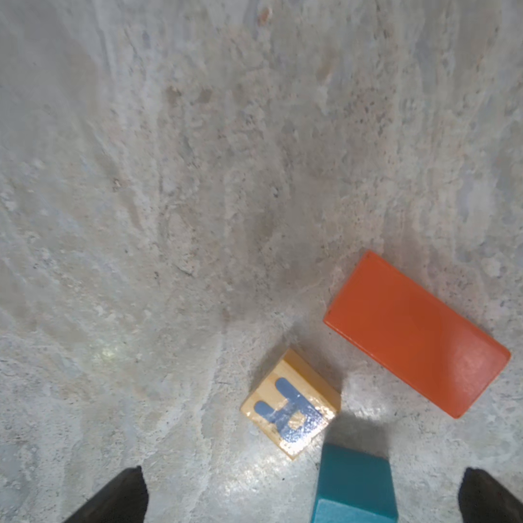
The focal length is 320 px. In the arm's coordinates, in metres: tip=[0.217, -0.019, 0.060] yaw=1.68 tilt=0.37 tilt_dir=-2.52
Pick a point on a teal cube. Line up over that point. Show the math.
Teal cube: pixel (349, 512)
Where the gripper would land: (312, 427)
Error right in the picture ≈ 0.016 m
Error up in the picture ≈ -0.022 m
Picture right, in the arm's axes = (cos(yaw), sin(yaw)) = (cos(1.68), sin(1.68)) = (-0.109, 0.994)
Picture up, in the arm's axes = (-sin(yaw), cos(yaw)) = (-0.994, -0.109)
Move = error right × picture right + error up × picture up = 0.016 × (-0.109, 0.994) + (-0.022) × (-0.994, -0.109) = (0.020, 0.018) m
Target = tip + move = (0.217, -0.019) + (0.020, 0.018) = (0.237, -0.001) m
Length of the move = √(0.020² + 0.018²) = 0.027 m
Lined up before the move (within 0.02 m)? 0.027 ≥ 0.02, so no
